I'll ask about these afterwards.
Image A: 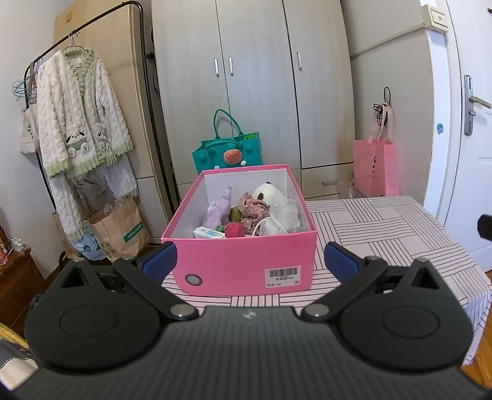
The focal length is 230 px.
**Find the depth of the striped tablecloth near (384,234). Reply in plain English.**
The striped tablecloth near (384,234) sits 16 inches from the camera.

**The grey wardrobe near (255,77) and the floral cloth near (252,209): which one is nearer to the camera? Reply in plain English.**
Between the grey wardrobe near (255,77) and the floral cloth near (252,209), the one closer to the camera is the floral cloth.

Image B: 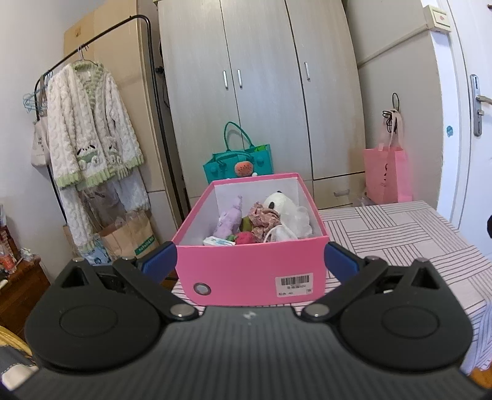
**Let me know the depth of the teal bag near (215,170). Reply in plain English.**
The scene depth at the teal bag near (215,170) is 40 inches.

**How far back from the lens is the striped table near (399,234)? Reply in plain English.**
The depth of the striped table near (399,234) is 16 inches.

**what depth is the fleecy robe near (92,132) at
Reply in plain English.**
The scene depth at the fleecy robe near (92,132) is 36 inches.

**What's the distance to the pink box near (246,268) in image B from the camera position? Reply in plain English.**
The z-distance from the camera to the pink box near (246,268) in image B is 11 inches.

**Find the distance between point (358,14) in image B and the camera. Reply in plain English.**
Point (358,14) in image B appears at a camera distance of 34 inches.

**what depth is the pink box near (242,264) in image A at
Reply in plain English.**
The pink box near (242,264) in image A is at a depth of 12 inches.

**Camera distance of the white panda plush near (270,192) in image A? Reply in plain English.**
The scene depth at the white panda plush near (270,192) in image A is 19 inches.

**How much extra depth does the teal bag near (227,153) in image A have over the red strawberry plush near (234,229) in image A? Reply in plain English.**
The difference in camera distance, the teal bag near (227,153) in image A minus the red strawberry plush near (234,229) in image A, is 22 inches.

